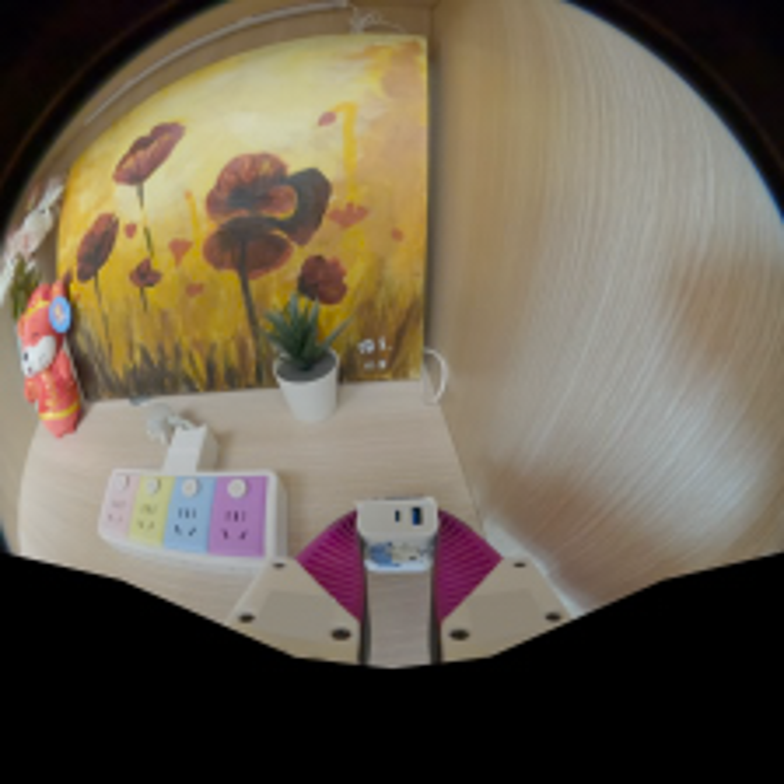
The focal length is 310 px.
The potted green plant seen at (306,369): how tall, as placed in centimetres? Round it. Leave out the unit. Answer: 10
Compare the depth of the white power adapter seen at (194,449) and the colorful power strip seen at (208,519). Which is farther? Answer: white power adapter
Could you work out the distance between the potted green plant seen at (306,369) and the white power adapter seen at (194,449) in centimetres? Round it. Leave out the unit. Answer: 12
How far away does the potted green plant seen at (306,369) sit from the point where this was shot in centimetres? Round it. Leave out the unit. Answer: 27
